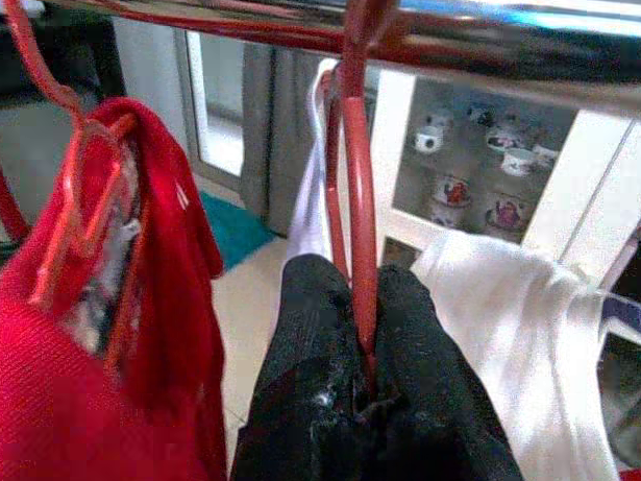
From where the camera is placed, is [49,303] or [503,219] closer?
[49,303]

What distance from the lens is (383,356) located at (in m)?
0.066

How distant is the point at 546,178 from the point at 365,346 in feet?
2.273

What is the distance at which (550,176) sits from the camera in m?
0.601

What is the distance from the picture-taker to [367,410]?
6.1 cm

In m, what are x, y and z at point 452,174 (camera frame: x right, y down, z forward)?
(0.244, -0.121, 0.773)

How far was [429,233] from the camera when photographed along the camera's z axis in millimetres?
810

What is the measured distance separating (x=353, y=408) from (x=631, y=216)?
650 millimetres

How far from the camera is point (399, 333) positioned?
0.223 ft

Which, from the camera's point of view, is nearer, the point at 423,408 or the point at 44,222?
the point at 423,408

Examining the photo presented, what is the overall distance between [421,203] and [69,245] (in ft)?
2.364

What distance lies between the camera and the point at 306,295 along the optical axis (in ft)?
0.248

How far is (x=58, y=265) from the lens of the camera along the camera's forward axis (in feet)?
0.532

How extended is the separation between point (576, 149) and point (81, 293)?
60.0cm

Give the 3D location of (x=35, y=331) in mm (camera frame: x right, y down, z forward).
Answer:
(-96, 31, 140)

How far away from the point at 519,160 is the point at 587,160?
142 millimetres

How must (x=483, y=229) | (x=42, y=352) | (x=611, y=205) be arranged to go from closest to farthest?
(x=42, y=352) < (x=611, y=205) < (x=483, y=229)

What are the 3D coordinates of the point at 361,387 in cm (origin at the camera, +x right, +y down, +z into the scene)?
(0.6, 2.3, 6.4)

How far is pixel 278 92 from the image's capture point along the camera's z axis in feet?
3.606

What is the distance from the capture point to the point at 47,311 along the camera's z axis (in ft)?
0.501

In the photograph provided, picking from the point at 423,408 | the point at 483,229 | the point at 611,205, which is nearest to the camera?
the point at 423,408

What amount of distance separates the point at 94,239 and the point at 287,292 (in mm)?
148

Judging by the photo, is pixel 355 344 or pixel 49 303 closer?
pixel 355 344
